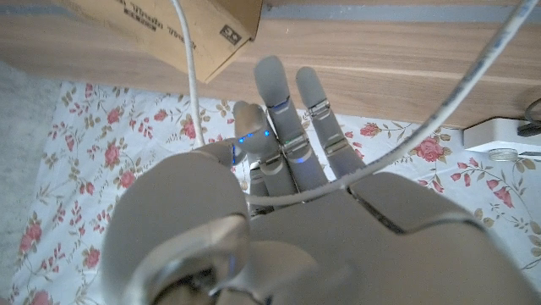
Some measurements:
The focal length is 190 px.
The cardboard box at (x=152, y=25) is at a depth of 8 in.
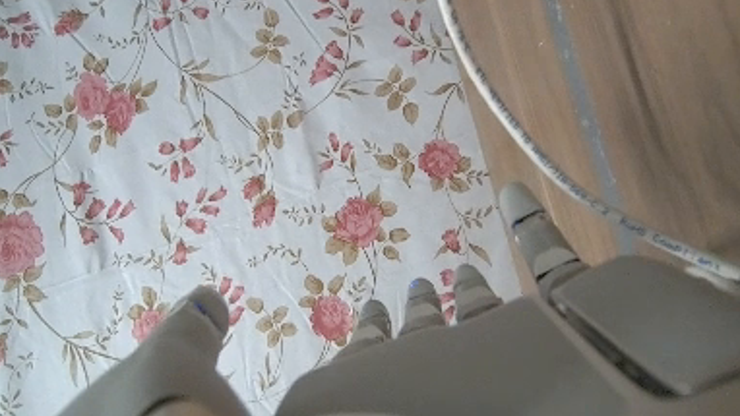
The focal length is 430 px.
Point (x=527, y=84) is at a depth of 12 in.
